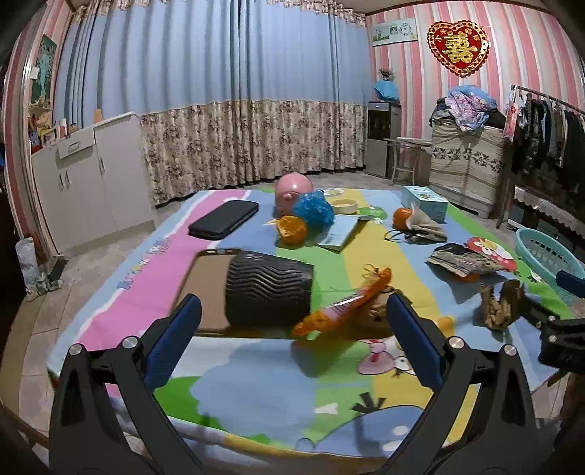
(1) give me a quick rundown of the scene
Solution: A surface with a bright multicoloured covering has assorted objects scattered over it, including a dark ribbed cylinder and several orange and brown items. Dark gripper parts show along the bottom and right edge. Behind are long curtains, pale cabinets on the left and clothes hanging on a rack at the right.
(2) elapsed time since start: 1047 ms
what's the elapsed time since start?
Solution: 1047 ms
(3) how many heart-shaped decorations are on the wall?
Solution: There is one heart-shaped decoration on the wall.
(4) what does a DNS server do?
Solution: It translates domain names into IP addresses so computers can find each other on a network.
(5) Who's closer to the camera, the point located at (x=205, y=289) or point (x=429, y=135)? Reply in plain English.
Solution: Between the point located at (x=205, y=289) and point (x=429, y=135), the lens is nearest to the point located at (x=205, y=289).
